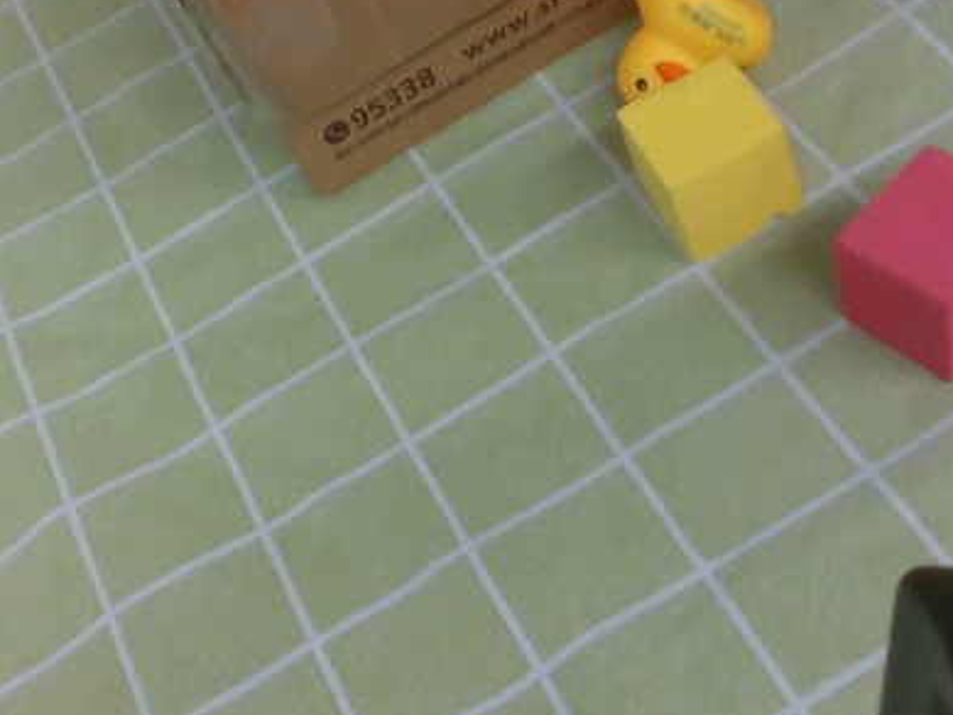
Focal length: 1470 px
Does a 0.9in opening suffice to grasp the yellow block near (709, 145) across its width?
no
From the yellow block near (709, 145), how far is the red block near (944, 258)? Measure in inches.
around 2.9in
